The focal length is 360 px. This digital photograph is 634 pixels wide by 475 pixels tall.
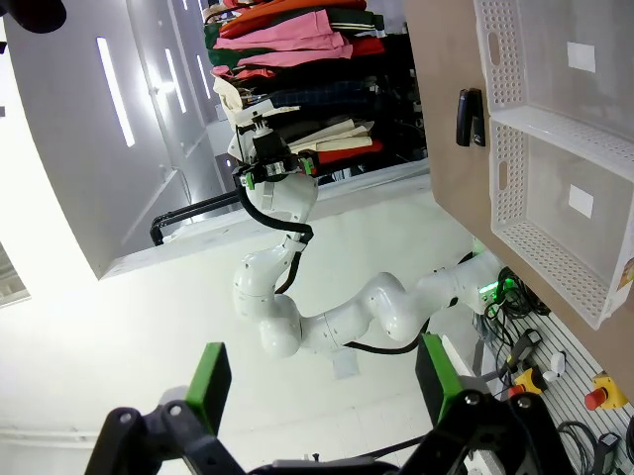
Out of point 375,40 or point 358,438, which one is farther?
point 358,438

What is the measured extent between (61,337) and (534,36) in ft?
9.765

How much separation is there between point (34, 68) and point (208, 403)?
2455 mm

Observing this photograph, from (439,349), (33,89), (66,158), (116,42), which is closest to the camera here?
(439,349)

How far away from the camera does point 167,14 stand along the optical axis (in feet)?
13.806

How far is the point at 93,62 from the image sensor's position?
2.251m

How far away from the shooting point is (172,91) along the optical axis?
13.844ft

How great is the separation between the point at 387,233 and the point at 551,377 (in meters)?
1.476

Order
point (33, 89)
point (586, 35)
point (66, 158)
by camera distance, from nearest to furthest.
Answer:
1. point (586, 35)
2. point (33, 89)
3. point (66, 158)

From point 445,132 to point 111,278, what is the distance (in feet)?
6.800

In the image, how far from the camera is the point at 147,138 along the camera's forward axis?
10.746 ft

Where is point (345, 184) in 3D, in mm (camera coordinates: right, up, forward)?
(187, 402, 2447)

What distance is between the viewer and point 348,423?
2.621 metres

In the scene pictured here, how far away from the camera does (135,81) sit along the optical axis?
10.034 feet

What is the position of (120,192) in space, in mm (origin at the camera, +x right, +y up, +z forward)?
(-1602, 410, 2595)

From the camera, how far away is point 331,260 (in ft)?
7.058

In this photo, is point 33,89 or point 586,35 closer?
point 586,35

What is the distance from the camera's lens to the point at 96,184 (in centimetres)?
223.0

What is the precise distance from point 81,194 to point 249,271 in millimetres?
1881

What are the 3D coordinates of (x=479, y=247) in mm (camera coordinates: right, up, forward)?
(514, -16, 1065)

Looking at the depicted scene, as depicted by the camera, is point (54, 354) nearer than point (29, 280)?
No

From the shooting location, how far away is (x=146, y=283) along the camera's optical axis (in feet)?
6.747

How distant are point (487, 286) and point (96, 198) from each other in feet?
8.064
